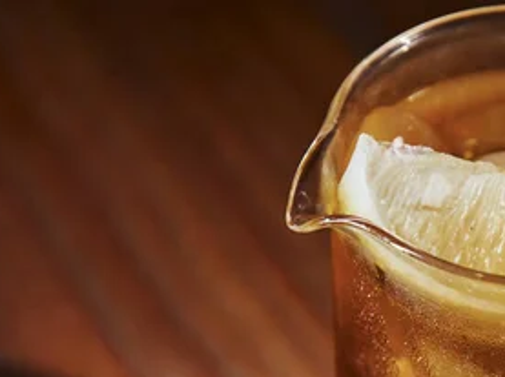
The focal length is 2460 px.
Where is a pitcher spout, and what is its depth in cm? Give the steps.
Location: (312, 188)
Endpoints: (305, 232), (325, 126)
Size in the image = √((325 − 305)² + (232 − 126)²) = 108 px
True size ≈ 1.9 cm
Depth = focal length × true size ÷ size in the image = 2460 × 1.9 ÷ 108 = 43.3 cm
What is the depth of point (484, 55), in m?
0.488
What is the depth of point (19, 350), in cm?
57.3
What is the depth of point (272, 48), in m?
0.655
